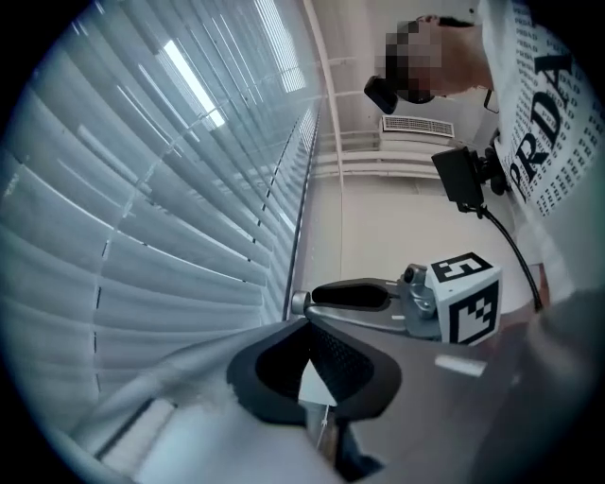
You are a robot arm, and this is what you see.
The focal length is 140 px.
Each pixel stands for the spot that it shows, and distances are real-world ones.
[request] How far off is the spot at pixel (359, 285) from the spot at pixel (403, 226)?
[reply] 5.9 feet
[request] Can you tell how far the spot at pixel (369, 214) is from the camera?
[reply] 5.6 feet
[request] Is the spot at pixel (408, 211) less than 3 feet out from the lens?
[reply] No
[request] I want to know how far the spot at pixel (431, 201) is from the camera.
[reply] 5.0 feet
[request] Of the two, the spot at pixel (359, 285) and the spot at pixel (411, 219), which one is farther back?
[reply] The spot at pixel (411, 219)
[request] Distance of the spot at pixel (403, 226) from camera < 2.7 feet?
[reply] No
